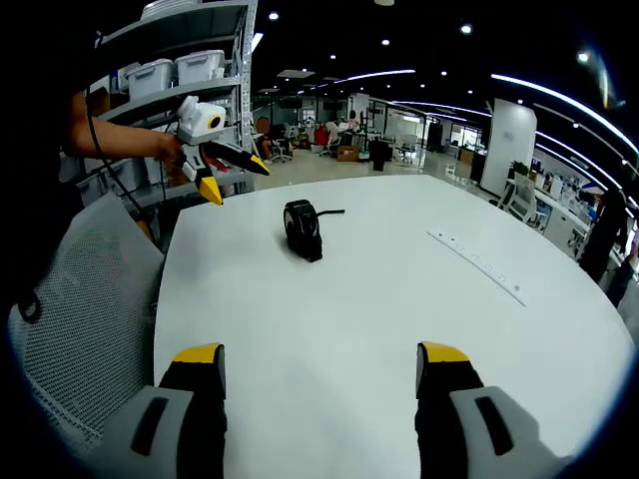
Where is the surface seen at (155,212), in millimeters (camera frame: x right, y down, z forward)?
(-1250, -262, 1196)

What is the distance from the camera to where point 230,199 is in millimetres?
614

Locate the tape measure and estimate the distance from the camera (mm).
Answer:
[301, 229], 348 mm

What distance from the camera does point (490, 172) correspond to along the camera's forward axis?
3.694 meters

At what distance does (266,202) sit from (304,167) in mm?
3700

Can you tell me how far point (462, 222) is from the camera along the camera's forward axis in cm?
53.3

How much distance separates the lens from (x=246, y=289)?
300 mm

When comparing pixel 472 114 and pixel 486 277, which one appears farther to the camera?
pixel 472 114

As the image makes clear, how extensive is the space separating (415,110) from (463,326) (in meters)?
6.703

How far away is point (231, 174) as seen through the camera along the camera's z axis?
1.023 m

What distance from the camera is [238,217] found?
1.654 feet

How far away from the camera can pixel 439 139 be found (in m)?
4.769

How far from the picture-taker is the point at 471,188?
392.4 cm

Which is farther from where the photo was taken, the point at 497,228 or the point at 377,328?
the point at 497,228

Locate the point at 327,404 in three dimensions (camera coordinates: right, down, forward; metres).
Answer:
(0.005, 0.157, 0.168)

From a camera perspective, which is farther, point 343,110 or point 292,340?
point 343,110

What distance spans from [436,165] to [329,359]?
5.996 metres

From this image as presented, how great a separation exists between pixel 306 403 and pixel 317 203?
0.497 m
